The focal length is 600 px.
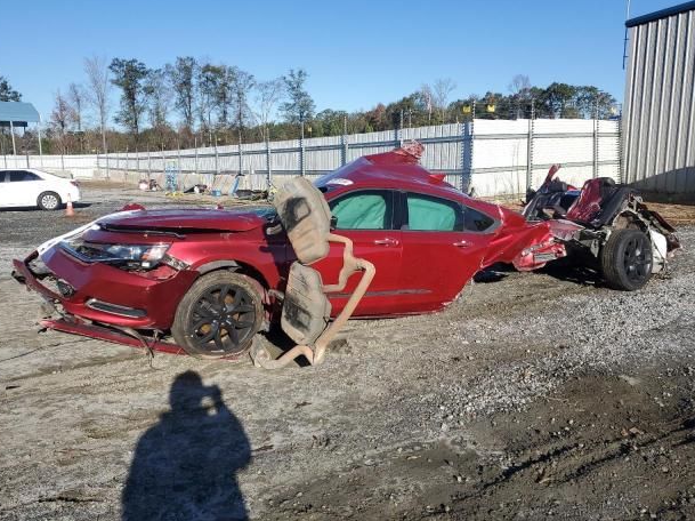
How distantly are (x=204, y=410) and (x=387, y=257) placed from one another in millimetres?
2128

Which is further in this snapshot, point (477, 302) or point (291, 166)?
point (291, 166)

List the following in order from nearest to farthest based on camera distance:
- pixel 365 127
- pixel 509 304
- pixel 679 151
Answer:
pixel 509 304, pixel 679 151, pixel 365 127

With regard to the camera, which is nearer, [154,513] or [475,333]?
[154,513]

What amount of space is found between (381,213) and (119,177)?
43.5m

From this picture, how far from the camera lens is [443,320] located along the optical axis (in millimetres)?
6454

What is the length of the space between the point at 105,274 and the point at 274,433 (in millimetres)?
1960

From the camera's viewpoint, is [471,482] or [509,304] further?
[509,304]

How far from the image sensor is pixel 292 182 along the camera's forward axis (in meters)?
4.61

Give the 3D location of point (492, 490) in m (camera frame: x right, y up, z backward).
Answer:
(0.76, -1.21, -3.18)

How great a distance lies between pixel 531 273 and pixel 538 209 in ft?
3.33

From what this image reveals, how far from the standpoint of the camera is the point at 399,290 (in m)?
5.58

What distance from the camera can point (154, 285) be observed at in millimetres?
4699

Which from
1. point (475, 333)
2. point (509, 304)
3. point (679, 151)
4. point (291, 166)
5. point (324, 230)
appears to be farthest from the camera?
point (291, 166)

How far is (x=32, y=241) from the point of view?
41.7 ft

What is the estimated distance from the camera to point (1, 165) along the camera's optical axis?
48.0 meters

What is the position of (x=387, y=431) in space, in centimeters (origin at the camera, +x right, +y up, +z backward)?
(26, -110, -388)

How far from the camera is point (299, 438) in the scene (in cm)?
378

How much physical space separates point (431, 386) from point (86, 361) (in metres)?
2.91

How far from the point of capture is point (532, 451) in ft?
11.8

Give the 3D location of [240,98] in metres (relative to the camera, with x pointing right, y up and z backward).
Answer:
(-8.97, 13.52, -50.73)

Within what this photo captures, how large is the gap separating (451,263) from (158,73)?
57098 mm

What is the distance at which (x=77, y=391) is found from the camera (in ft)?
14.7
